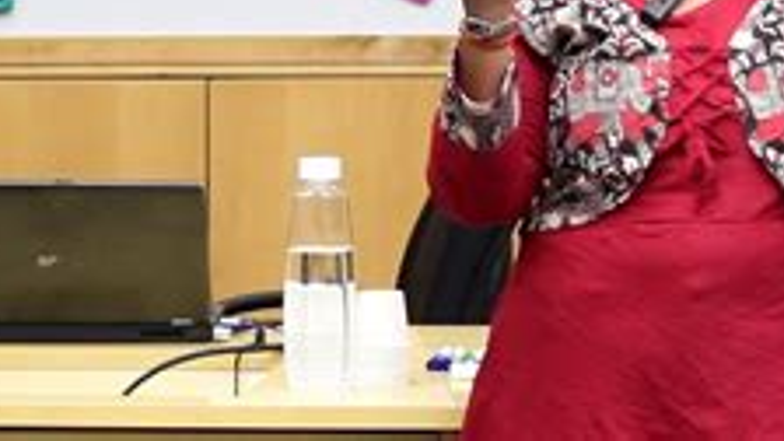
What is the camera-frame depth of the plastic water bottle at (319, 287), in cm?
460.4
